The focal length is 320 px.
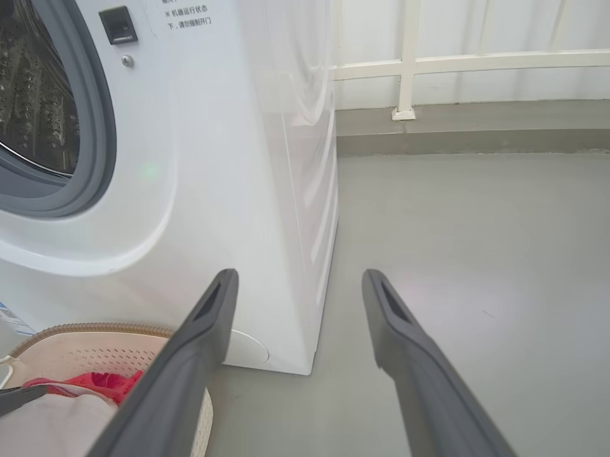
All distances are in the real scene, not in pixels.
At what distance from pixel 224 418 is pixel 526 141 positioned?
1074 mm

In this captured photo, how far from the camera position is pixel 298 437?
1.348ft

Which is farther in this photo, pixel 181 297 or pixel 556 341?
pixel 556 341

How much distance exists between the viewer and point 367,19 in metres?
1.017

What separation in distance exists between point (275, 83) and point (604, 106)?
1.267m

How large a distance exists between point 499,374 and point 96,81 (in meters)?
0.601

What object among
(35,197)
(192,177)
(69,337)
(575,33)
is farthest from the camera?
(575,33)

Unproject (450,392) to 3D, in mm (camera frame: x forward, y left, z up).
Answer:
(62, -30, -33)

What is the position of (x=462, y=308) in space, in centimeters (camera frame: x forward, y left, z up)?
(55.8, -27.8, -14.3)

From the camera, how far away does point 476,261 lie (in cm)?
64.8

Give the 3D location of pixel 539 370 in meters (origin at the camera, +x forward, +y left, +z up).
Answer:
(0.454, -0.344, -0.209)

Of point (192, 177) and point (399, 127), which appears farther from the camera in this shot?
point (399, 127)

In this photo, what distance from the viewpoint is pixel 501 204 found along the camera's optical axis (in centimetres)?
79.2

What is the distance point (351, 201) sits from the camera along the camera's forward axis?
2.861 ft

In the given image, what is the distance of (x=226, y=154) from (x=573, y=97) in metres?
1.339

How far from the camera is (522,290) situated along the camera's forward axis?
57.5 centimetres

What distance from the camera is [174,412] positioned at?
0.057 meters

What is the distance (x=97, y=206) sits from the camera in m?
0.338

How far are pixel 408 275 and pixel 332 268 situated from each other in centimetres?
15.2

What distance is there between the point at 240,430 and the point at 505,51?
1244mm

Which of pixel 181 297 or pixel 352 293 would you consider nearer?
pixel 181 297

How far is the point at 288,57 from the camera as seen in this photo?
29.1 centimetres

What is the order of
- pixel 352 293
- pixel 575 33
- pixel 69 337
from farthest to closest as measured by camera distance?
pixel 575 33 > pixel 352 293 > pixel 69 337
